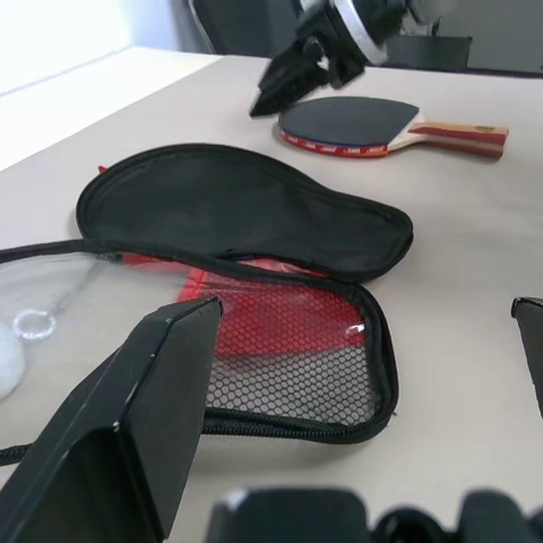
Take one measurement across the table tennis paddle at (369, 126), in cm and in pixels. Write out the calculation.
Physical span ≈ 24.2 cm
Opposite edges: (279, 126), (505, 127)
Span in pixels = √((505 - 279)² + (127 - 126)²) = 226 px
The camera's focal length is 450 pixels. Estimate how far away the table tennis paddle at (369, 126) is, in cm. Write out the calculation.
Distance from the camera = focal length · physical span / span in pixels = 450 · 24.2 / 226 = 48.2 cm
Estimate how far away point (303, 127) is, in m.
0.501
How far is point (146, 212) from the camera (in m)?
0.373
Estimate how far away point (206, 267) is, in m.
0.302
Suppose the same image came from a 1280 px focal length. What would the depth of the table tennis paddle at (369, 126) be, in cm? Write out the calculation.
Distance from the camera = focal length · physical span / span in pixels = 1280 · 24.2 / 226 = 137.1 cm
